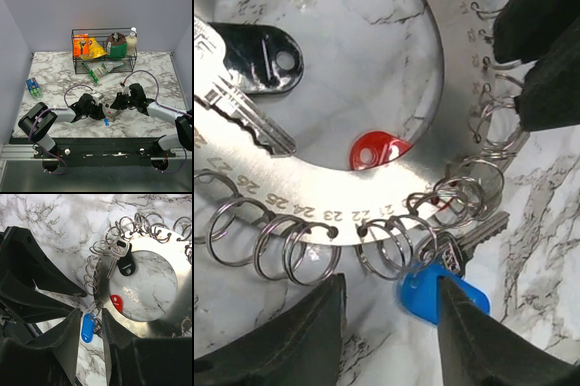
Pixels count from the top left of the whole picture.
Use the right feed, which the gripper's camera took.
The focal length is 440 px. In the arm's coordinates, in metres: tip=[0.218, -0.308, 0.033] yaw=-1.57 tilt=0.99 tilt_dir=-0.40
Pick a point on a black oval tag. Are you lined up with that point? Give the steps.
Black oval tag: pixel (267, 53)
Going straight down, the gripper lands at: (364, 280)
Offset right in the image ~ -0.039 m
Offset up in the image ~ 0.076 m
Image right, in the arm's axes = (cos(yaw), sin(yaw)) = (cos(-1.57), sin(-1.57)) = (0.001, -1.000)
Image up, in the arm's axes = (-sin(yaw), cos(yaw)) = (1.000, 0.001)
Move = offset right * image right + offset up * image up = -0.039 * (0.001, -1.000) + 0.076 * (1.000, 0.001) = (0.076, 0.039) m
Goal = tip + move = (0.218, -0.308) + (0.076, 0.039) = (0.294, -0.269) m
Length of the move = sqrt(0.076**2 + 0.039**2) = 0.085 m
Lined up (within 0.02 m)? 0.085 >= 0.02, so no
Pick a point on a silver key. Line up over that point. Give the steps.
Silver key: pixel (216, 81)
Going straight down, the gripper lands at: (364, 280)
Offset right in the image ~ -0.053 m
Offset up in the image ~ 0.065 m
Image right, in the arm's axes = (cos(yaw), sin(yaw)) = (cos(-1.57), sin(-1.57)) = (0.001, -1.000)
Image up, in the arm's axes = (-sin(yaw), cos(yaw)) = (1.000, 0.001)
Move = offset right * image right + offset up * image up = -0.053 * (0.001, -1.000) + 0.065 * (1.000, 0.001) = (0.065, 0.053) m
Goal = tip + move = (0.218, -0.308) + (0.065, 0.053) = (0.283, -0.255) m
Length of the move = sqrt(0.065**2 + 0.053**2) = 0.084 m
Already lined up (within 0.02 m)? 0.084 >= 0.02, so no
